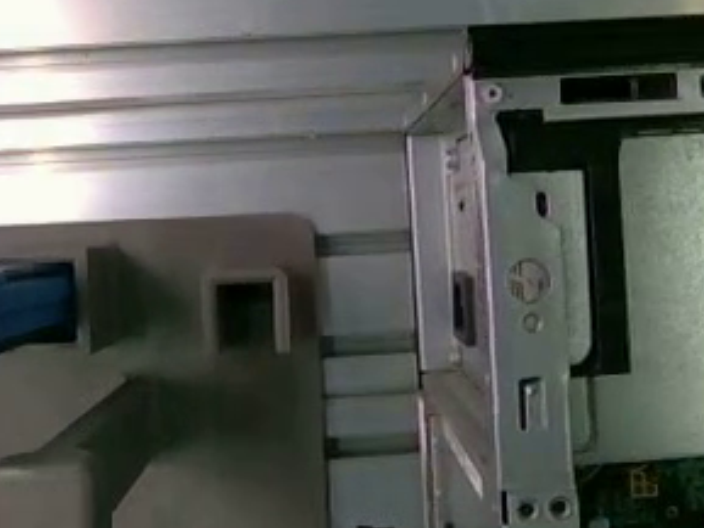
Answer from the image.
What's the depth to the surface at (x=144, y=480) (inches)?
I'd say 14.8 in.
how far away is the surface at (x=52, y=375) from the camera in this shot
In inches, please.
That's 14.7 in.
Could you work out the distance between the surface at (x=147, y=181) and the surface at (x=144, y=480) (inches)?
Roughly 4.6 in in a straight line.
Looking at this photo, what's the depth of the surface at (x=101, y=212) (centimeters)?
37.9 cm.
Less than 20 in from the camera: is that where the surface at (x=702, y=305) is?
Yes
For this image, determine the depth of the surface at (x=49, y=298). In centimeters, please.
I'd estimate 31.6 cm.
